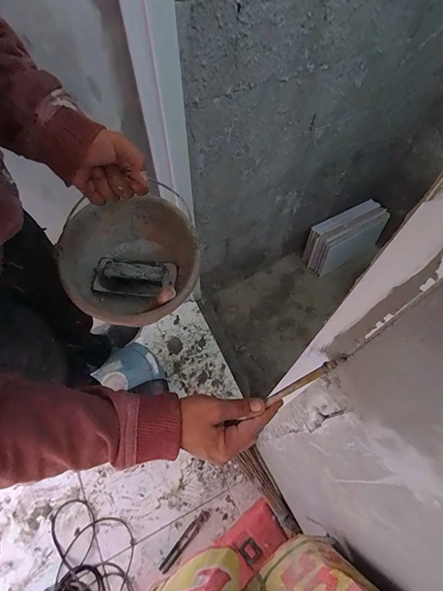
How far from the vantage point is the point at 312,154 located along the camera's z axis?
1174 mm

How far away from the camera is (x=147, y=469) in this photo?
1241mm

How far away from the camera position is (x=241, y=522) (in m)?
1.030

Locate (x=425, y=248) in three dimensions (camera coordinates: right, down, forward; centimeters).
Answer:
(11.7, -2.7, 18.3)

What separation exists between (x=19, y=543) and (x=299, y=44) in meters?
1.778

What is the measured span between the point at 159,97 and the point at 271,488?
1.158 m

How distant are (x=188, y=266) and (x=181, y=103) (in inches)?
15.16

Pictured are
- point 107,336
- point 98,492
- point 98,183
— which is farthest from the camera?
point 98,492

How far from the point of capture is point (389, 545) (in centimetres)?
39.8

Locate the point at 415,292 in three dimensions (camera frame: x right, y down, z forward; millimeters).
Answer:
(123, -2, 202)

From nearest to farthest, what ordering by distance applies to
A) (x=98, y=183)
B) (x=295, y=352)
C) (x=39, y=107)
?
1. (x=39, y=107)
2. (x=98, y=183)
3. (x=295, y=352)

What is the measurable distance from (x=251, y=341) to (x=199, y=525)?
0.783 metres

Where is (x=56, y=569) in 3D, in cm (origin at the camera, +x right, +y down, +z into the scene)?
(-56.4, 93.2, 109.0)

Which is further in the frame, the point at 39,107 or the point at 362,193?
the point at 362,193

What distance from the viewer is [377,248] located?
1.772 m

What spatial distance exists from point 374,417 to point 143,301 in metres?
0.435

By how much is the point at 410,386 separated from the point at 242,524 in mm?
1035

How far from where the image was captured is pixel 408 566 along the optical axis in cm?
37.1

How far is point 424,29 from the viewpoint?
95.7 centimetres

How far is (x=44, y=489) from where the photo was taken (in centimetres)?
120.4

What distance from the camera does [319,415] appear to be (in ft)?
1.511

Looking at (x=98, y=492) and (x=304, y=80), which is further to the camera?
(x=98, y=492)

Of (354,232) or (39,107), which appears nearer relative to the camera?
(39,107)
